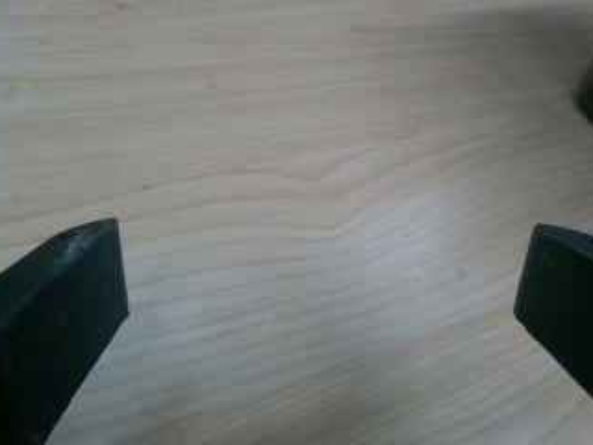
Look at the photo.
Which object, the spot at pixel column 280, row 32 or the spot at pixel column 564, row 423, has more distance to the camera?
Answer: the spot at pixel column 280, row 32
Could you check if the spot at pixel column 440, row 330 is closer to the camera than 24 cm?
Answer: yes
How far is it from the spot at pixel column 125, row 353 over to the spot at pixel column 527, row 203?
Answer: 16.6 cm
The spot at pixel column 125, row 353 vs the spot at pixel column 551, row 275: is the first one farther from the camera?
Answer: yes
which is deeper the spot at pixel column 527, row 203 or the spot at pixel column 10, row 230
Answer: the spot at pixel column 527, row 203
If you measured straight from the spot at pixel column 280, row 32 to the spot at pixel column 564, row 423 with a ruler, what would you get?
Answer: 22.2 cm
